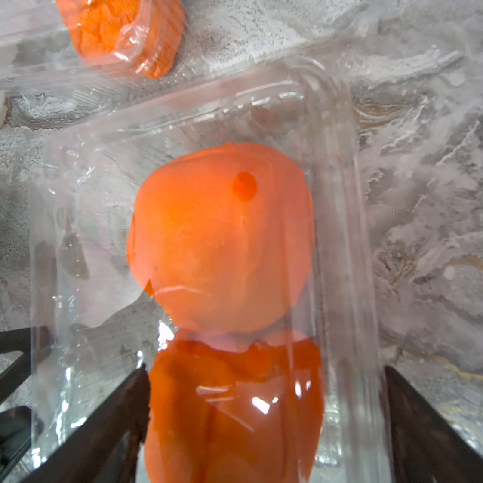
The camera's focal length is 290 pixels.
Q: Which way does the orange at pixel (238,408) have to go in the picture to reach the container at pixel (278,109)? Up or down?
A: Up
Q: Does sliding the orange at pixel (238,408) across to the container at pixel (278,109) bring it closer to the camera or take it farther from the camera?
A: Farther
